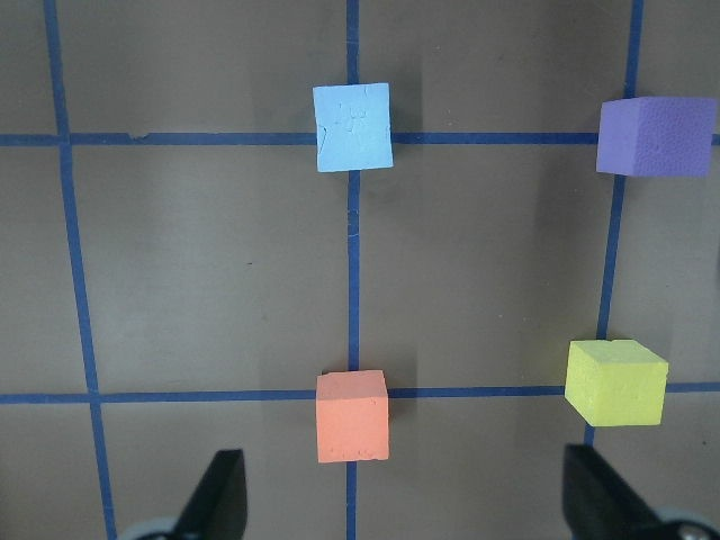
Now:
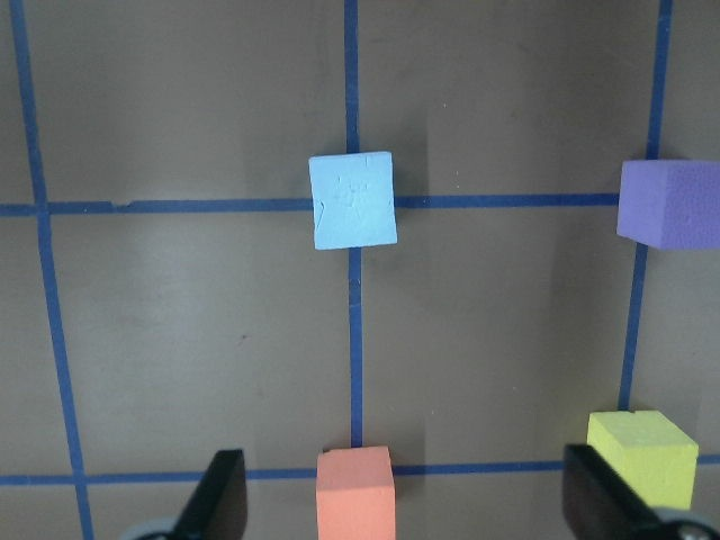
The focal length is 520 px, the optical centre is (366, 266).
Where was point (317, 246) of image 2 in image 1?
[320, 169]
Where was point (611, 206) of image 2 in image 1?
[591, 145]
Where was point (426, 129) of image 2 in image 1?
[421, 69]
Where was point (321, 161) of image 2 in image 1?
[324, 90]
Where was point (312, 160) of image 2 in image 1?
[316, 89]
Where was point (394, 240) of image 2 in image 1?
[390, 165]
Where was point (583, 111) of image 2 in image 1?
[565, 55]
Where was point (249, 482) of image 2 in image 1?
[253, 403]
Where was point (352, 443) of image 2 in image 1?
[349, 367]
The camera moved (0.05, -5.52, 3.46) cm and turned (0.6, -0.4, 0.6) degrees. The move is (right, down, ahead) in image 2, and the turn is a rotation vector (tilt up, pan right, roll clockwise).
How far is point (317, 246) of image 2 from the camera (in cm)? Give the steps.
Same point in image 1: (320, 169)
Lens distortion: small
Without the rotation = (320, 169) rotated by (-0.6, 0.4, -0.6) degrees = (323, 175)
Shift in y = 175 - 246 = -71 px
Pixels from centre = 175 - 266 = -91 px
Depth = (focal length * move down - pixels from centre * move ahead) / shift = (520 * (-5.52) - (-91) * 3.46) / (-71) = (-2870.4 - (-314.86)) / (-71) = -2555.54 / (-71) = 36.0 cm
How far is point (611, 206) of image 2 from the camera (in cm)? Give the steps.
Same point in image 1: (591, 145)
Lens distortion: small
Without the rotation = (591, 145) rotated by (-0.6, 0.4, -0.6) degrees = (594, 148)
Shift in y = 148 - 206 = -58 px
Pixels from centre = 148 - 266 = -118 px
Depth = (focal length * move down - pixels from centre * move ahead) / shift = (520 * (-5.52) - (-118) * 3.46) / (-58) = (-2870.4 - (-408.28)) / (-58) = -2462.12 / (-58) = 42.5 cm
